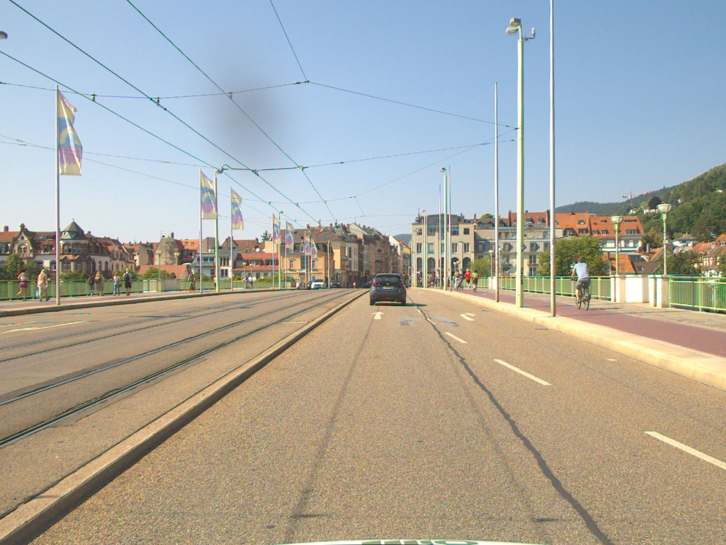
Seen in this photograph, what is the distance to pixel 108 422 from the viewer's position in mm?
7189

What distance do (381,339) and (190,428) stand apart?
979 centimetres

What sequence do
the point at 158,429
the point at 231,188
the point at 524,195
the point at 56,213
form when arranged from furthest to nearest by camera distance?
the point at 231,188, the point at 56,213, the point at 524,195, the point at 158,429

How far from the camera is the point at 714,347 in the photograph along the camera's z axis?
12.8 meters

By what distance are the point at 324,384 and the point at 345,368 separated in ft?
5.72

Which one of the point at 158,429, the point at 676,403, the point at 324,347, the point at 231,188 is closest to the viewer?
the point at 158,429

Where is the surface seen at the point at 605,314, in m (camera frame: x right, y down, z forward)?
(7.46, 1.23, 22.31)

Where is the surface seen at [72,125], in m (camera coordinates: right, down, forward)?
(-13.92, -6.72, 35.50)

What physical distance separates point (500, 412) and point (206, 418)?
3.20 metres

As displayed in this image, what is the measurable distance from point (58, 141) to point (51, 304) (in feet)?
26.2

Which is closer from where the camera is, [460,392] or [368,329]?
[460,392]

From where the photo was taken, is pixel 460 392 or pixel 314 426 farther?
pixel 460 392

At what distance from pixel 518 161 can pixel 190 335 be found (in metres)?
16.2

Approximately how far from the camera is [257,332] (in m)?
18.0

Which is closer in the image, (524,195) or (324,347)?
(324,347)

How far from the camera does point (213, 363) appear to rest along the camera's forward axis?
1180cm

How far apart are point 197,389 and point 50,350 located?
6547 mm

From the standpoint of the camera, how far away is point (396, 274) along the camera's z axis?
113 ft

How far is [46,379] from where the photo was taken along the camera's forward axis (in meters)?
10.2

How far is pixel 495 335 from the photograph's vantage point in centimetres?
1804

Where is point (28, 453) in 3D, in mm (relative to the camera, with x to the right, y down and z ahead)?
(-2667, 1373, 5929)

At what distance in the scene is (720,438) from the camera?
6.84 meters

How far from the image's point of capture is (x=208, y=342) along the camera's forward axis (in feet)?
50.2
